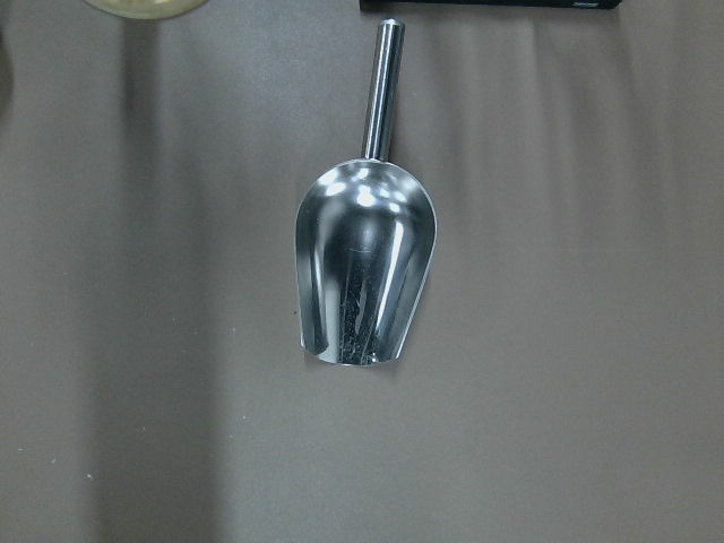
How far back from the lens is the surface at x=626, y=370?
Options: 24 in | 35 in | 51 in | 16 in
Answer:
16 in
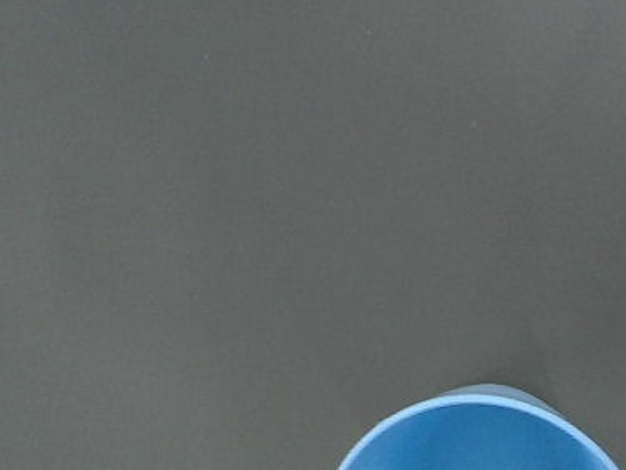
How far back from the lens is the surface at x=560, y=39?
Options: 5 in | 10 in
Answer:
10 in
